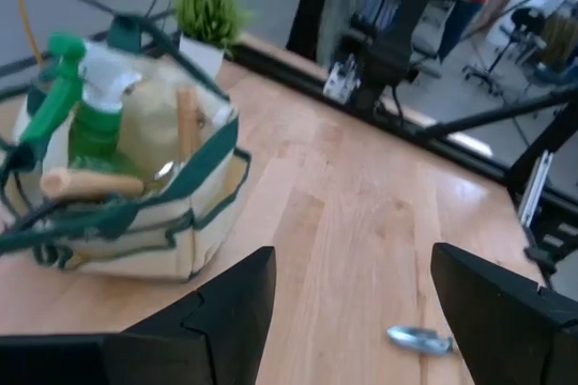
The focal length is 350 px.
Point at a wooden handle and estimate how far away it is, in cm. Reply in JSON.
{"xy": [67, 183], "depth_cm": 18.1}
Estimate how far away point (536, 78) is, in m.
4.28
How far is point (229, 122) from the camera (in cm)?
26.3
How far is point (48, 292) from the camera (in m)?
0.27
